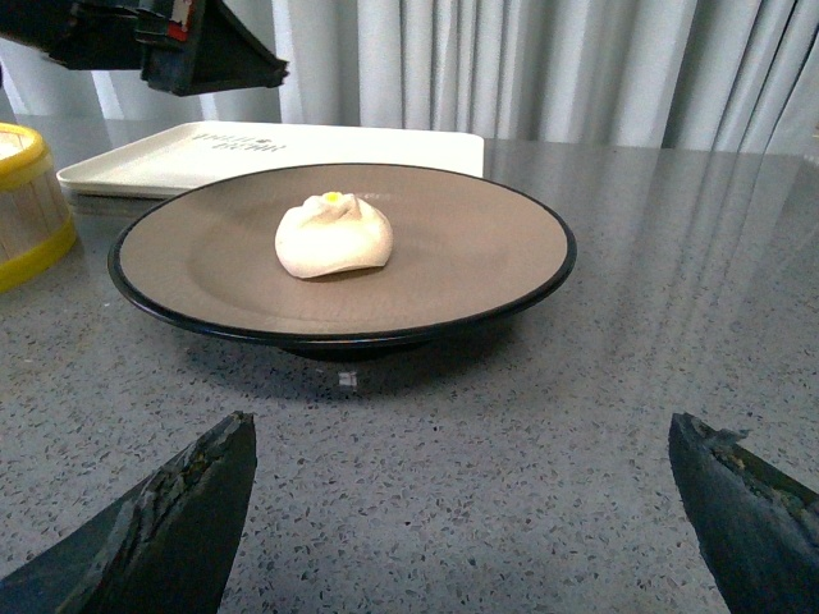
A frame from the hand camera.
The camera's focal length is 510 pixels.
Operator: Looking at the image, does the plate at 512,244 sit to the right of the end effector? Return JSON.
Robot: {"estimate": true}
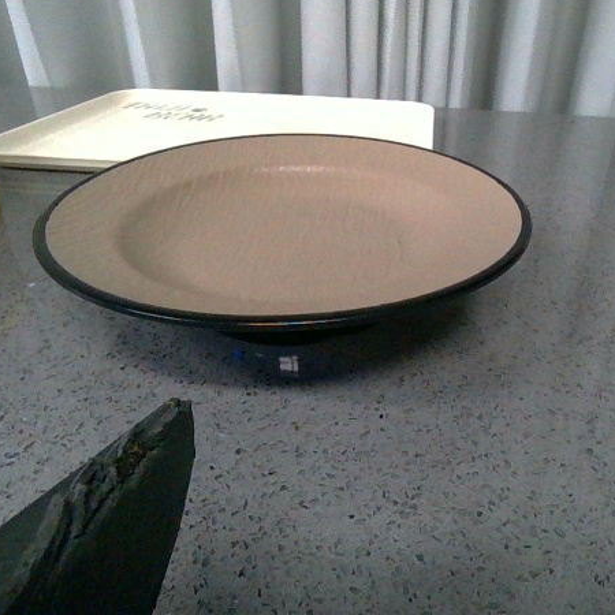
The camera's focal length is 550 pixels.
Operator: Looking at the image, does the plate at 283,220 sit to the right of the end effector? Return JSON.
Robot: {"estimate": false}
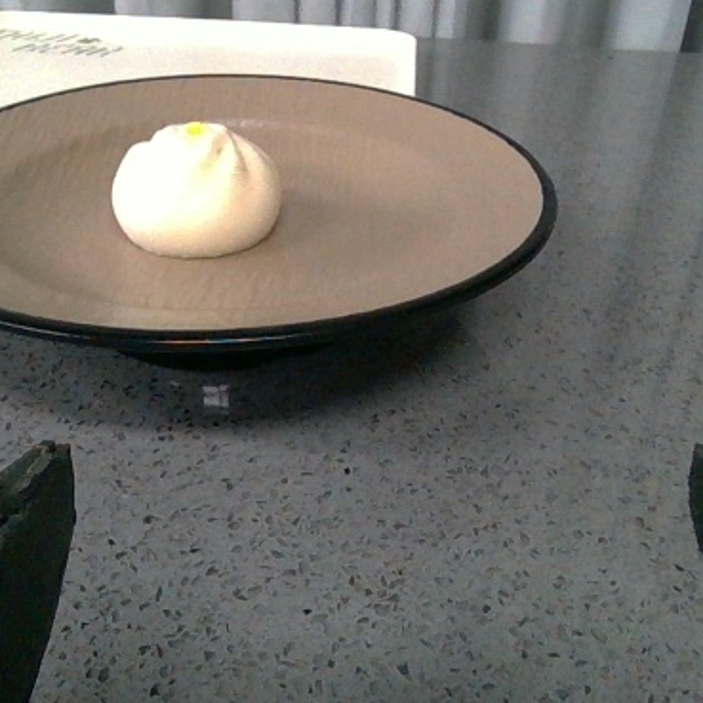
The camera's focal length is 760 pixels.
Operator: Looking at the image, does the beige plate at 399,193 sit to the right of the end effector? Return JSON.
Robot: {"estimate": true}
